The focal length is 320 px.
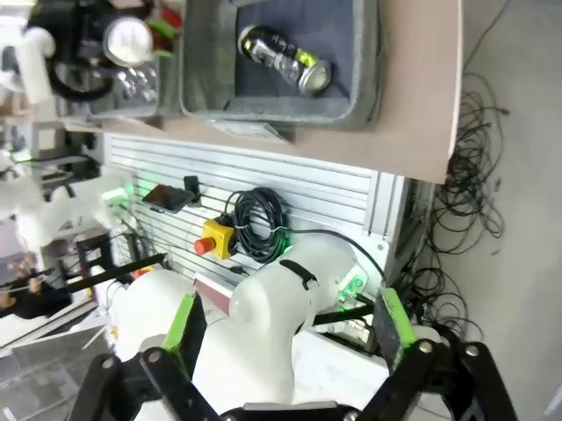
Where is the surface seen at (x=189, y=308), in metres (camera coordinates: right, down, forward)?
(-0.037, 0.036, 0.120)

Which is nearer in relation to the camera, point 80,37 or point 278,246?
point 80,37

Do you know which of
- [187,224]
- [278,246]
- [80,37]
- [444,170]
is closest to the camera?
[80,37]

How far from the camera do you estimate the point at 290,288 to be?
453 mm

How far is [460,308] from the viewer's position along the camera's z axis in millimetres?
1198

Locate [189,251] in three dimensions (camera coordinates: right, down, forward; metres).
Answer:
(-0.263, 0.098, 0.881)

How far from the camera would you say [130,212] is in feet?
3.287

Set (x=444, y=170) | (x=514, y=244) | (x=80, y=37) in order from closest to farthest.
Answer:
(x=80, y=37), (x=444, y=170), (x=514, y=244)

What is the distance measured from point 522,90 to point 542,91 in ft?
0.289

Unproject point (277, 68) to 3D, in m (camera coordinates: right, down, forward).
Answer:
(-0.005, -0.200, 0.399)

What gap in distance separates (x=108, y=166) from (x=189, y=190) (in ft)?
1.567

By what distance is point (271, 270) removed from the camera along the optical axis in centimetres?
48.0

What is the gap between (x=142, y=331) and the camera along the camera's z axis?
32.9 centimetres

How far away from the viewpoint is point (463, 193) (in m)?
1.106

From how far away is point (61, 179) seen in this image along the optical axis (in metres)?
2.165

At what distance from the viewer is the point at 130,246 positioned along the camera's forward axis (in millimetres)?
1011

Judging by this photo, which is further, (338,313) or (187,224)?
(187,224)

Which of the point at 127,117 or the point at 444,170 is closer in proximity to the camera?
the point at 444,170

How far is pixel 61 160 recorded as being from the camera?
6.294 feet

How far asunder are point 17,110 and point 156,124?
1839 mm

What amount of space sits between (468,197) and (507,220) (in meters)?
0.187

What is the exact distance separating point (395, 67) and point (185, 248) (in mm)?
731

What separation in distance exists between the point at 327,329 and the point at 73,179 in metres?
2.490
